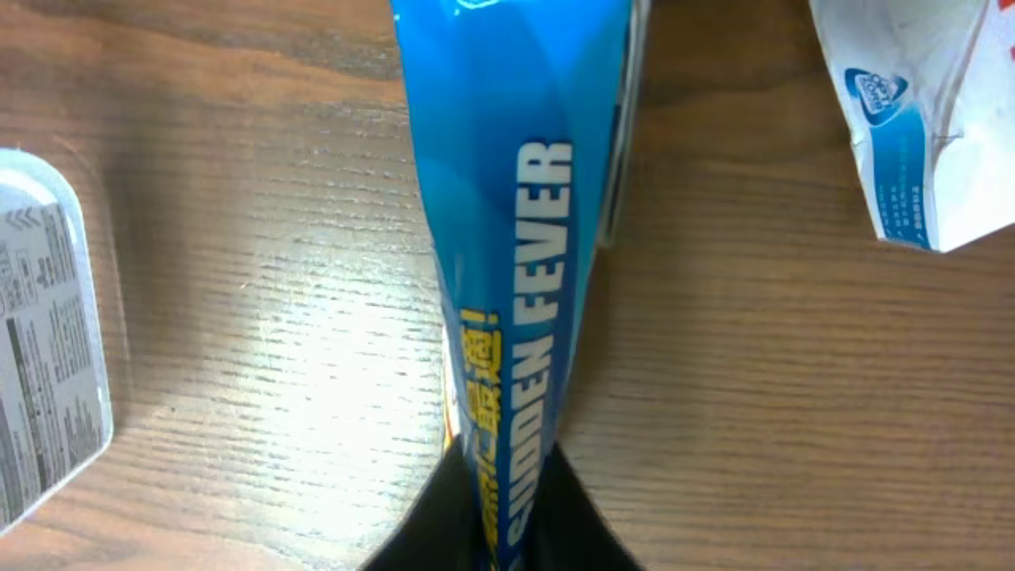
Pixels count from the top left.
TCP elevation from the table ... 0.080 m
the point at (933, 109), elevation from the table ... 0.031 m
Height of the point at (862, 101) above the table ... 0.015 m
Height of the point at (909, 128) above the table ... 0.026 m
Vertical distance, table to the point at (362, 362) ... 0.000 m
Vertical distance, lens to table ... 0.159 m
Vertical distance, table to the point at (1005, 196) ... 0.033 m
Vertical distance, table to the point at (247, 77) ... 0.000 m
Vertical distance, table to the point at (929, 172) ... 0.030 m
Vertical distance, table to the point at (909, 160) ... 0.025 m
